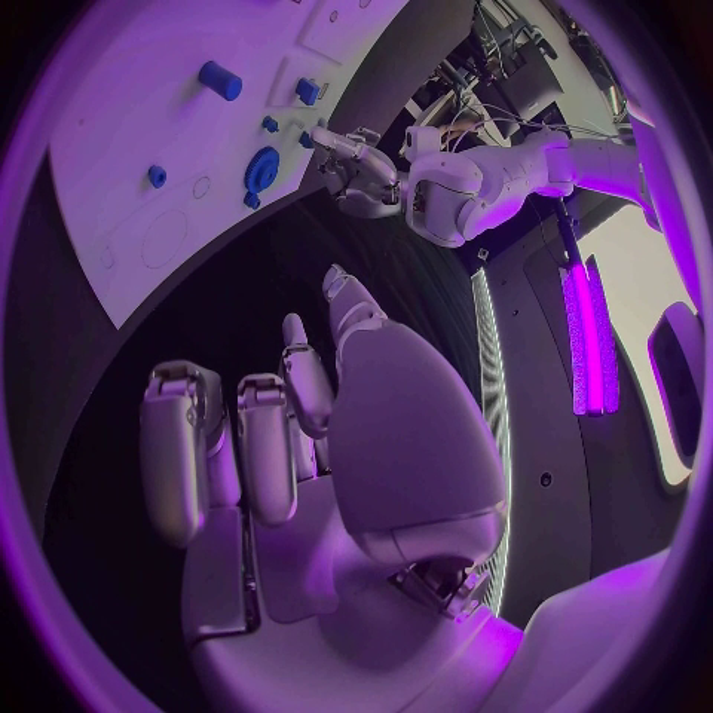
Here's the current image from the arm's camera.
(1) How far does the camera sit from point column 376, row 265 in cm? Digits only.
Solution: 99.8
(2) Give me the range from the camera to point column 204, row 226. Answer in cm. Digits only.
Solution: 21.5
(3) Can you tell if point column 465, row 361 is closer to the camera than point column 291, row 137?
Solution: no
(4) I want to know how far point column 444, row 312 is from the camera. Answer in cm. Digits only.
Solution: 140.0
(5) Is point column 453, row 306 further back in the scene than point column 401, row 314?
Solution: yes
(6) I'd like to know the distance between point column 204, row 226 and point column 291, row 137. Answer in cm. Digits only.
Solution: 17.8
